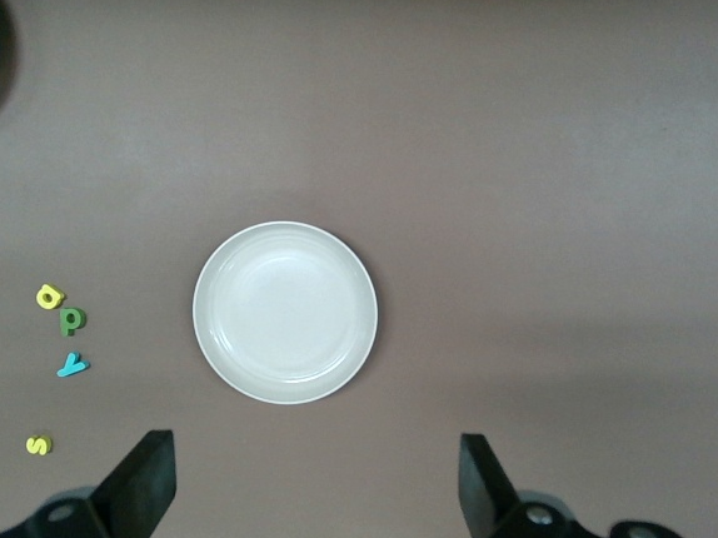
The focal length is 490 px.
Question: Find the distance between point (268, 65) and the camera. A rough figure will do.
Answer: 51 cm

Question: How far is point (159, 237) from where the picture was taken? A rough figure will do.
Answer: 54 cm

Question: Measure the straight-line distance from point (159, 237) to point (89, 339). A rough figure will do.
Answer: 15 cm

Question: From the camera, how far is point (701, 268)? A rough figure will do.
Answer: 52 cm

Question: does the camera sit more than 89 cm from point (243, 312)
True or false?
Answer: False

Question: In this picture, how far from the camera is point (188, 463)? A rough figure will do.
Answer: 56 cm

Question: How much distance separates the camera from point (662, 519)? A rough figure will do.
Answer: 54 cm

Question: Camera distance of point (89, 339)? A rough figure will do.
Answer: 55 cm

